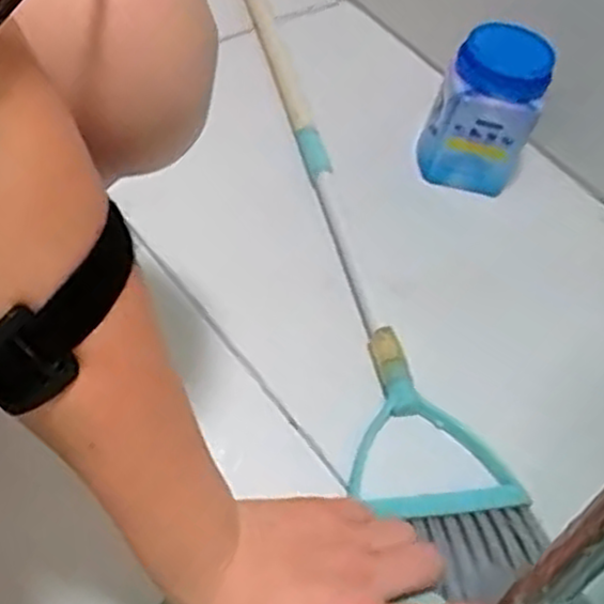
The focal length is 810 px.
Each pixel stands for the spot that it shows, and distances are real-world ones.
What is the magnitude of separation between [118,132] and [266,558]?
0.191m

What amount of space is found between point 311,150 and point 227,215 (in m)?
0.127

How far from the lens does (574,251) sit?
2.684ft

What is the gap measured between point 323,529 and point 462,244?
621 mm

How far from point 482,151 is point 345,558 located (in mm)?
433

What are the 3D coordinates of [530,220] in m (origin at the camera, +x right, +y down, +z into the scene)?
(0.227, -0.080, 0.861)

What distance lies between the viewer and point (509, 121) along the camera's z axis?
2.250ft

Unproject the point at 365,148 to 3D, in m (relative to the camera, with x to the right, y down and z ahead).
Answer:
(0.070, -0.178, 0.980)

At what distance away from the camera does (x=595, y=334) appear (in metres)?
0.834

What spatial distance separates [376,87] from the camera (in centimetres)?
92.7

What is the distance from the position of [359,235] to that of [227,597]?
2.248 feet

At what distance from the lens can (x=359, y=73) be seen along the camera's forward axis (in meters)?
0.941

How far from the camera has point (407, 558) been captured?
0.390 m

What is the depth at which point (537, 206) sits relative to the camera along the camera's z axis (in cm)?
84.6

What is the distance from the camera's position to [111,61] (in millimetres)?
304

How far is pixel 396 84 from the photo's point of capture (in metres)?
0.896

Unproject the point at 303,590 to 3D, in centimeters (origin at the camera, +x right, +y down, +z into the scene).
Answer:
(0.0, 12.6, 34.9)
